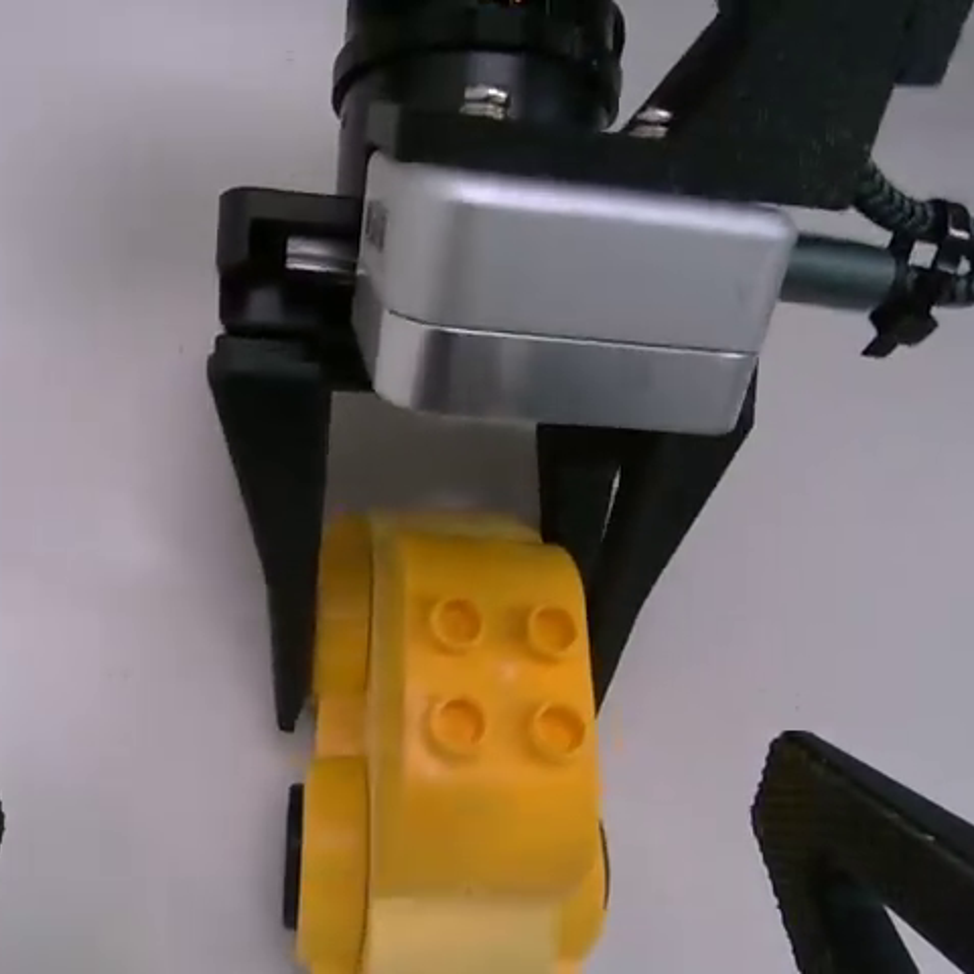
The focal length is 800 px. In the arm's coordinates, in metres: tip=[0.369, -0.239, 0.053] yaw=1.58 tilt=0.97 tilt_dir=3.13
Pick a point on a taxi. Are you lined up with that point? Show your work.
Taxi: pixel (481, 709)
Spot straight below the gripper: (374, 822)
Error right in the picture ≈ 0.017 m
Error up in the picture ≈ 0.017 m
Picture right, in the arm's axes = (cos(yaw), sin(yaw)) = (cos(1.58), sin(1.58)) = (-0.009, 1.000)
Picture up, in the arm's axes = (-sin(yaw), cos(yaw)) = (-1.000, -0.009)
Move = error right * picture right + error up * picture up = 0.017 * (-0.009, 1.000) + 0.017 * (-1.000, -0.009) = (-0.017, 0.017) m
Goal = tip + move = (0.369, -0.239) + (-0.017, 0.017) = (0.352, -0.222) m
Length of the move = sqrt((-0.017)^2 + 0.017^2) = 0.024 m
Lined up (within 0.02 m)? 0.024 >= 0.02, so no
